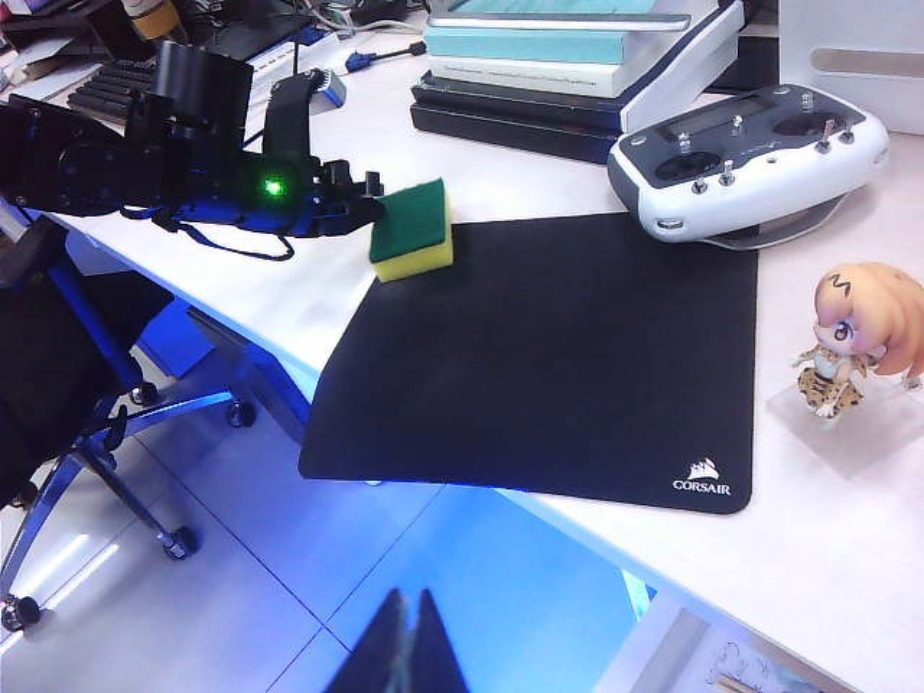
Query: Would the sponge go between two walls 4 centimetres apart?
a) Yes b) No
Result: b
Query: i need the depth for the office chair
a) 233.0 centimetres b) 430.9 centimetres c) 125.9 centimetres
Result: c
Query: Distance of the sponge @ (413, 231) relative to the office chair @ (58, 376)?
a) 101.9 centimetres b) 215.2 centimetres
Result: a
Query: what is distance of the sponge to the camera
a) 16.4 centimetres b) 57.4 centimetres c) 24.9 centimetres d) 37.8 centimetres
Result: b
